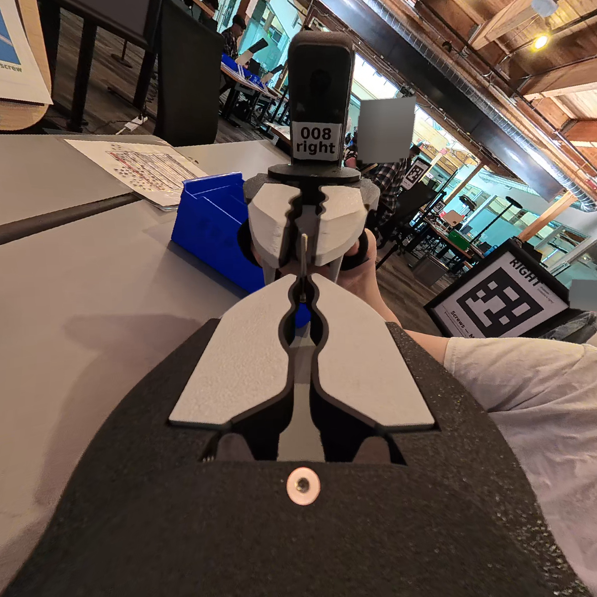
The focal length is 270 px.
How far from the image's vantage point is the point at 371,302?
355 mm

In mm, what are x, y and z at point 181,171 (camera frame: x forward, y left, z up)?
(659, 280, 307)

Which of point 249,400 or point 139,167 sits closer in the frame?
point 249,400

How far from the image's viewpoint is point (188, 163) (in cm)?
71.5

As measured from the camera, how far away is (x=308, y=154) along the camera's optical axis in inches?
9.00

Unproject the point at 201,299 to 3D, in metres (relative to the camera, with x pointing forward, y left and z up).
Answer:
(0.398, 0.139, 0.000)

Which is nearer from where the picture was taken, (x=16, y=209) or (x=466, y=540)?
(x=466, y=540)

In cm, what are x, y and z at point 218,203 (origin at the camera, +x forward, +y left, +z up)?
(54.8, 16.0, 19.1)

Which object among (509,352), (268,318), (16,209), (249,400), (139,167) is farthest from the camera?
(139,167)

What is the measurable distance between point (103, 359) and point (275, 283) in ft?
0.80

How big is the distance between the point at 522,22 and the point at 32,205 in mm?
5430

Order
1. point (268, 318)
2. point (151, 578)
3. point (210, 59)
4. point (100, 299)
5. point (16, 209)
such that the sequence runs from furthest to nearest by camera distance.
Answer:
point (210, 59) → point (16, 209) → point (100, 299) → point (268, 318) → point (151, 578)

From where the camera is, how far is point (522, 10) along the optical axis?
124.29 inches

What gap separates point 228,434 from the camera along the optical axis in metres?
0.06

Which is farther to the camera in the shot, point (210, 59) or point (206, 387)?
point (210, 59)

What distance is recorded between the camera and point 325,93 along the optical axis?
192 mm

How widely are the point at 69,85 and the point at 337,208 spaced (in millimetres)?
3339

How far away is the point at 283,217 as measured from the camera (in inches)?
5.40

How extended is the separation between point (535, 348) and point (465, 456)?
45.5 cm

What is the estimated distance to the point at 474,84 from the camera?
4.62 m

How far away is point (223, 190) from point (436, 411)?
0.55 m

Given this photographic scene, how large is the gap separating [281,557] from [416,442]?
0.04 meters

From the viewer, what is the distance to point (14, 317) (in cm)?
25.3
